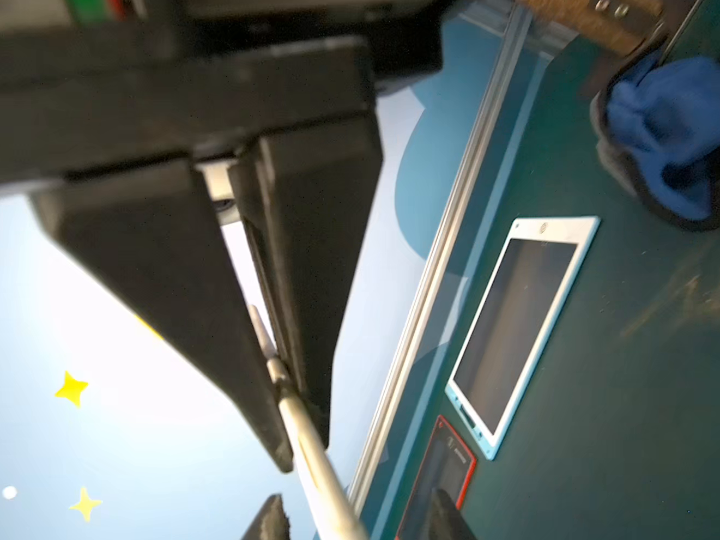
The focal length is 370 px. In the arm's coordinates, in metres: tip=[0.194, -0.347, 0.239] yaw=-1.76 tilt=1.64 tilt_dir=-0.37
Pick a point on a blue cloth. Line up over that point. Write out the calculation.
Blue cloth: at (689, 121)
Where the gripper would land: right of the image
Gap right in the image ≈ 0.193 m (measured parallel to the ground, though from here the point appears left of the landing spot)
Gap up in the image ≈ 0.204 m
Image right, in the arm's axes = (cos(yaw), sin(yaw)) = (cos(-1.76), sin(-1.76)) = (-0.188, -0.982)
Image up, in the arm's axes = (-sin(yaw), cos(yaw)) = (0.982, -0.188)
Move = gap right × image right + gap up × image up = 0.193 × (-0.188, -0.982) + 0.204 × (0.982, -0.188) = (0.164, -0.228) m
New position = tip + move = (0.194, -0.347) + (0.164, -0.228) = (0.358, -0.575) m
Length of the move = √(0.164² + (-0.228)²) = 0.281 m
Lined up before moving (within 0.02 m)? 0.281 ≥ 0.02, so no
